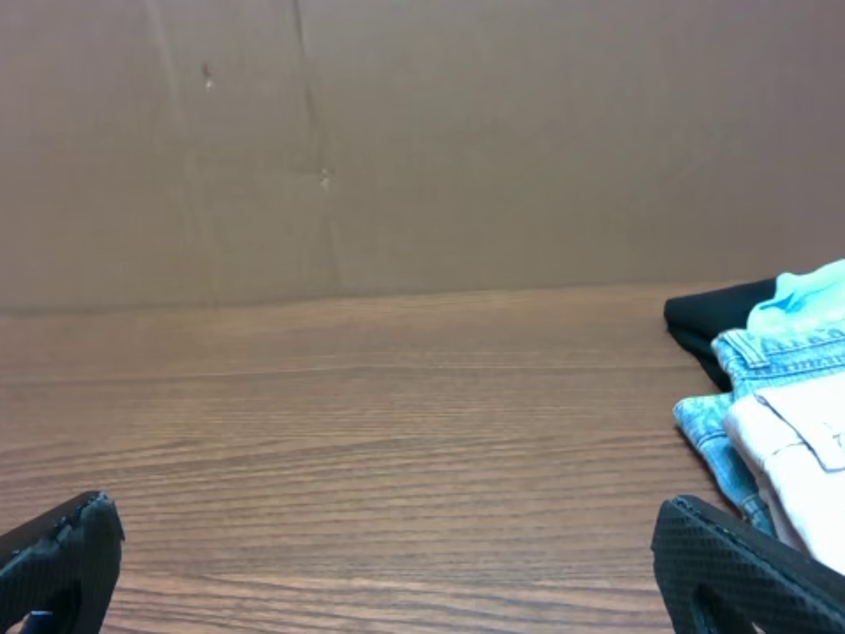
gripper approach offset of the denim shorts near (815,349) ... 25.1 cm
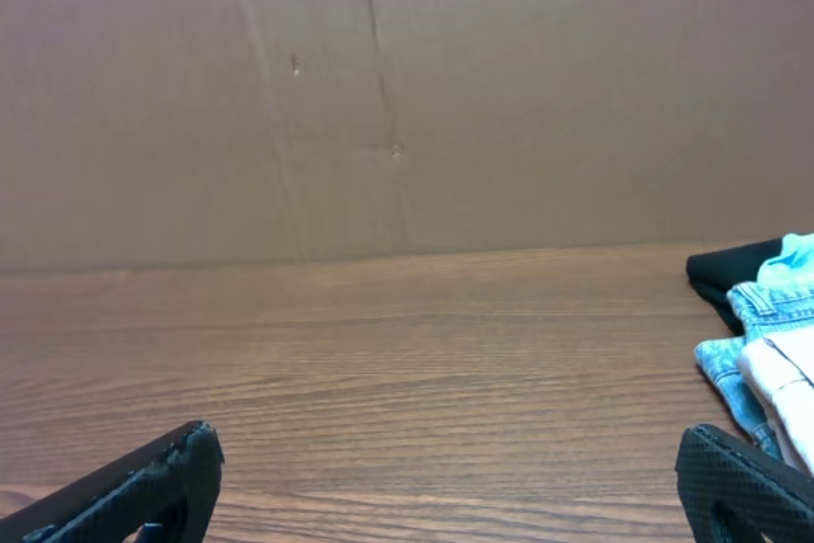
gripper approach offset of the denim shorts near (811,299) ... 25.3 cm
